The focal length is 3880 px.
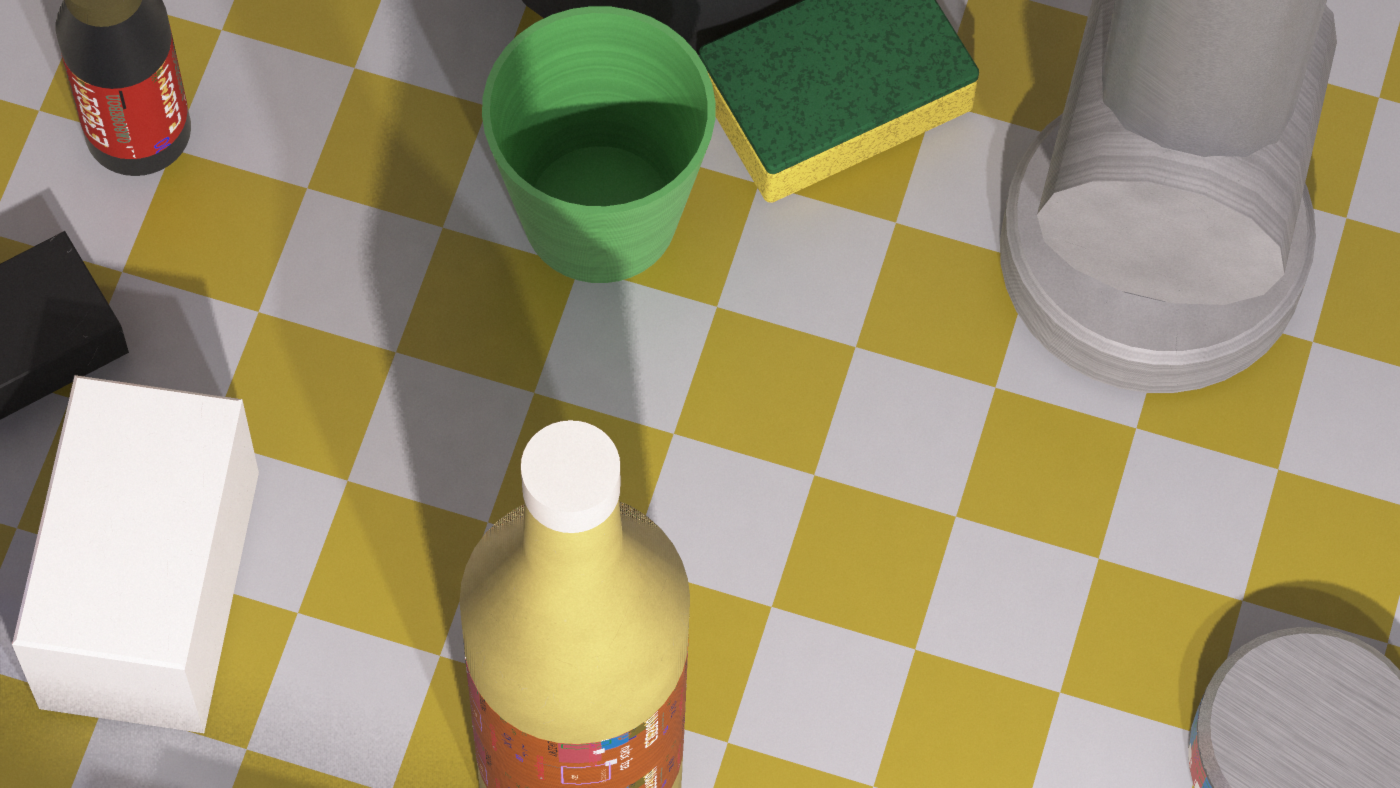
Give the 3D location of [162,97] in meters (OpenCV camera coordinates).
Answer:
(-0.208, -0.115, 1.501)

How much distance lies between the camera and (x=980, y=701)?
146.4 cm

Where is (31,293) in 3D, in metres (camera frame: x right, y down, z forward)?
(-0.257, -0.039, 1.494)

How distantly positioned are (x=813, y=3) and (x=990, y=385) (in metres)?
0.170

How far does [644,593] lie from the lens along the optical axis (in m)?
1.248

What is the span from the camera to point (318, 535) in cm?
148.6

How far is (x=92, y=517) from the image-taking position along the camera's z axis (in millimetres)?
1408

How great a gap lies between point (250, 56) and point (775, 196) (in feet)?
0.726

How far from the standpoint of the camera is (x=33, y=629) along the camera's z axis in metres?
1.390

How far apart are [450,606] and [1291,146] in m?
0.360

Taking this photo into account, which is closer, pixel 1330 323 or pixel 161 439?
pixel 161 439

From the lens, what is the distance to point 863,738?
1457 mm

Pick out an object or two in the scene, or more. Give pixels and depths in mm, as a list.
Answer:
- bottle [576,629]: 1238 mm
- block [137,554]: 1402 mm

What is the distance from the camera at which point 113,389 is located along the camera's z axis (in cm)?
142.8

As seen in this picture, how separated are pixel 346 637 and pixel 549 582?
0.859ft

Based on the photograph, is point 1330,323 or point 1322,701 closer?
point 1322,701

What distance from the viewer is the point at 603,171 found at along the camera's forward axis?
5.072 ft

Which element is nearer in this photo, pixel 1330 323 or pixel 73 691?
pixel 73 691
